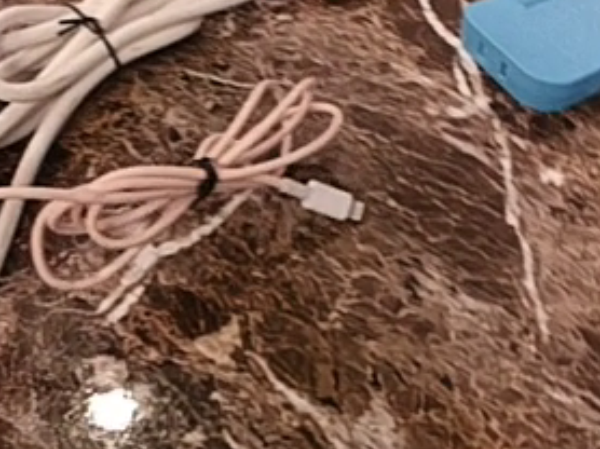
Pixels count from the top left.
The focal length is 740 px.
Is it the case that the point at (376, 409) is closer to the camera than the point at (411, 165)?

Yes

Is it the case that the point at (434, 195) is closer to the camera than the point at (167, 406)?

No

Is it the case that the point at (519, 283) is closer to the camera than the point at (111, 145)?

Yes

what depth is the light blue charger @ (555, 39) at
A rough figure will do.

Around 263 mm

Along the viewing direction, how far away is the point at (374, 152)? A rough figure will do.

Around 255 mm

Estimate, in the real 3D scene, the distance from the light blue charger @ (555, 39) to the point at (411, 165). A rough figure will do.

Around 77 mm

In three-dimensional space, how far apart are the point at (111, 145) and the point at (167, 406)? A rough figure will do.

Around 103 mm

